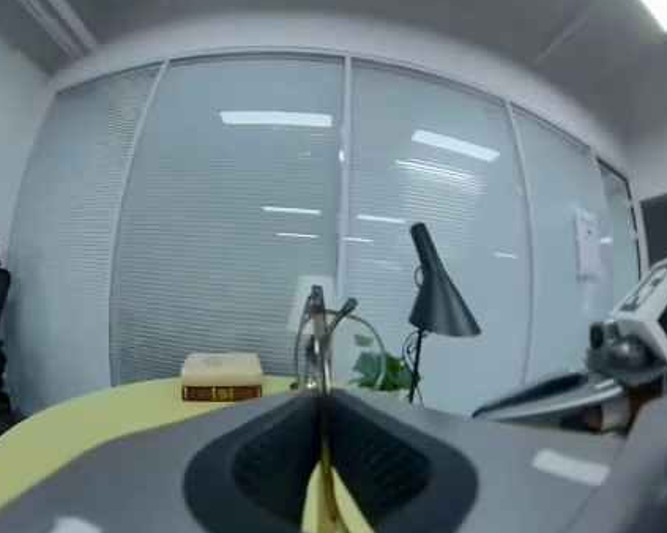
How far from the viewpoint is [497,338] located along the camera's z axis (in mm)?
1069

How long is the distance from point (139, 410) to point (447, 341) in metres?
1.169

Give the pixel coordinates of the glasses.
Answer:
(319,333)

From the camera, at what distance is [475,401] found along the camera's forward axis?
1020mm

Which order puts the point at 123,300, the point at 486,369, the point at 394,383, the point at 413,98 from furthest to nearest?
the point at 413,98 → the point at 486,369 → the point at 123,300 → the point at 394,383

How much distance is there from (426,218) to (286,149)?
733 mm

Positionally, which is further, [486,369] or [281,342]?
[486,369]

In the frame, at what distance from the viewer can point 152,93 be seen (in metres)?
0.962

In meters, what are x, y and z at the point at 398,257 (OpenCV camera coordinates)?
(0.287, -0.039, 1.042)

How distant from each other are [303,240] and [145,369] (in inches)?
37.17

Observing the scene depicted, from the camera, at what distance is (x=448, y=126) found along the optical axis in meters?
1.165

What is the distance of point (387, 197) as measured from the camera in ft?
3.496

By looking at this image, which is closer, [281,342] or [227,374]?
[227,374]

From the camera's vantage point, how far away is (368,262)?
3.356 ft

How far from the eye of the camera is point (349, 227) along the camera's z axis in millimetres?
1028

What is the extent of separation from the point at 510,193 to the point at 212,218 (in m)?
1.574

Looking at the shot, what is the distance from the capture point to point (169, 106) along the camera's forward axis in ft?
3.207

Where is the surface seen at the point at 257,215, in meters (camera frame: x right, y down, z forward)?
(-0.326, -0.224, 0.985)
